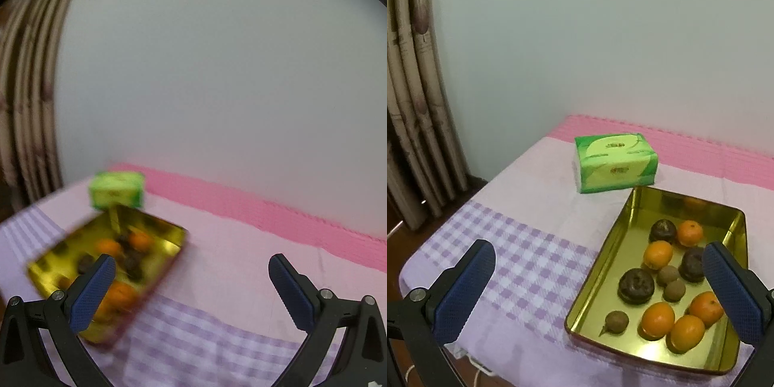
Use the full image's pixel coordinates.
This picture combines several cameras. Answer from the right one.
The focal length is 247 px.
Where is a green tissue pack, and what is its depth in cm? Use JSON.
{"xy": [616, 167], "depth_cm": 40.1}
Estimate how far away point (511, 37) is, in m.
0.61
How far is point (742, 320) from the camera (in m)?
0.07
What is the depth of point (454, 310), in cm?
6.6
